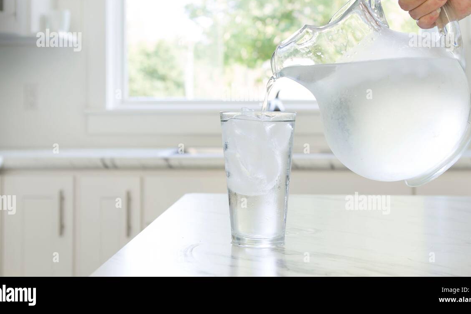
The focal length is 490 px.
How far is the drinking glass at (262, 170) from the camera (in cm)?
50.9
